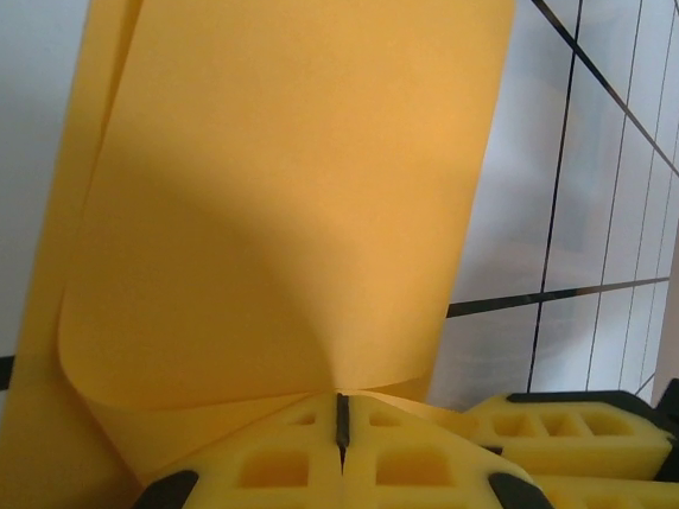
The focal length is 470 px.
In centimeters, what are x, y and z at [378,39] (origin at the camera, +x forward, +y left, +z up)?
(9.4, -0.8, 4.4)

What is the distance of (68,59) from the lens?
0.054m

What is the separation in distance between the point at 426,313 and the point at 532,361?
9.4 centimetres

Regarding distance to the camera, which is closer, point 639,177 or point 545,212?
point 545,212

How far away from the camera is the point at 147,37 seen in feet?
0.198

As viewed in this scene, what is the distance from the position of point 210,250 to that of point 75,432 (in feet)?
0.098

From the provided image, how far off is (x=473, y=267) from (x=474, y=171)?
2.8cm

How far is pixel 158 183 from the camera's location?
0.064 meters

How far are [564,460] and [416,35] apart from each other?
0.347ft

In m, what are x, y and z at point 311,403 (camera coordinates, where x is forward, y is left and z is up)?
(0.086, 0.005, -0.027)

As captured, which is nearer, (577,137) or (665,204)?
(577,137)

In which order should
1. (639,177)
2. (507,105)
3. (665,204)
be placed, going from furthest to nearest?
(665,204)
(639,177)
(507,105)

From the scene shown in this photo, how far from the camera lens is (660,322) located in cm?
47.4

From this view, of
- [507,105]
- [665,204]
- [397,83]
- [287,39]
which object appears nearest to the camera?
[287,39]

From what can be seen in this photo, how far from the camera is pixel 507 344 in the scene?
0.168 m

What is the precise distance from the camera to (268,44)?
2.93 inches

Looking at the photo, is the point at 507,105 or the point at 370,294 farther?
the point at 507,105

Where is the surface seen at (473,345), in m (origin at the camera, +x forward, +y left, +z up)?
(0.147, -0.042, -0.028)

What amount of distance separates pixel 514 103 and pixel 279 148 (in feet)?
0.327

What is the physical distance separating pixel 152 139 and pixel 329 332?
0.050m

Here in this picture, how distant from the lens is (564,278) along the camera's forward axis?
0.209 m

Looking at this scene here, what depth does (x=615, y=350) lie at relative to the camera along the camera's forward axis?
316 mm

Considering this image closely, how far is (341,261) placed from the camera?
3.72 inches
